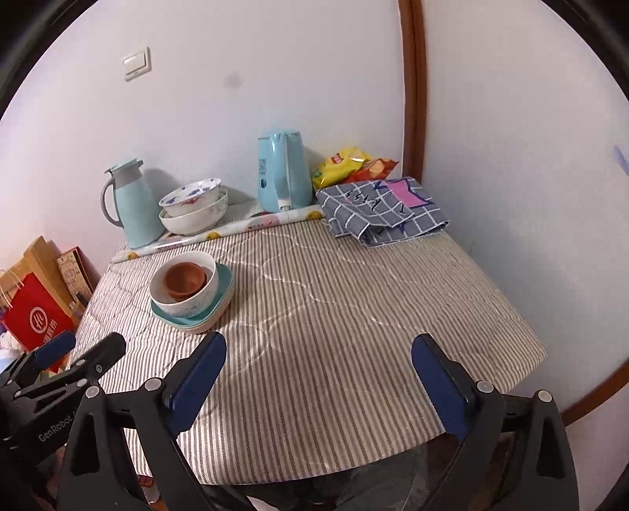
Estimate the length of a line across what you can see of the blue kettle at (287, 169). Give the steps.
True span ≈ 11.8 cm
Endpoints: (258, 174), (307, 167)
Apparent span = √((307 − 258)² + (174 − 167)²) = 49 px
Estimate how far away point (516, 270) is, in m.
0.41
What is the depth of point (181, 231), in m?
0.51
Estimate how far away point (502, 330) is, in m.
0.30
